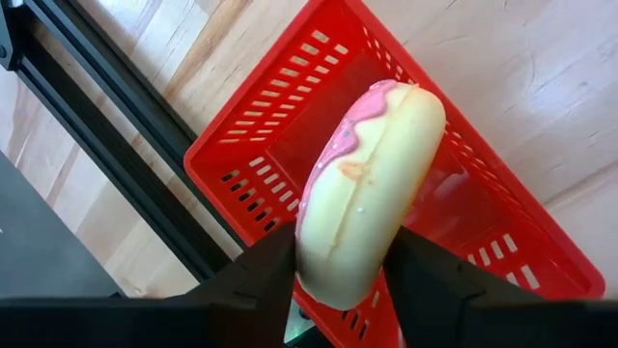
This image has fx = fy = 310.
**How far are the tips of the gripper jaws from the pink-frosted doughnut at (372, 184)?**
3.6 cm.

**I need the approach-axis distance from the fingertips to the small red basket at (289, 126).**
9.5 cm.

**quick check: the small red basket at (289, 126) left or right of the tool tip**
Left.

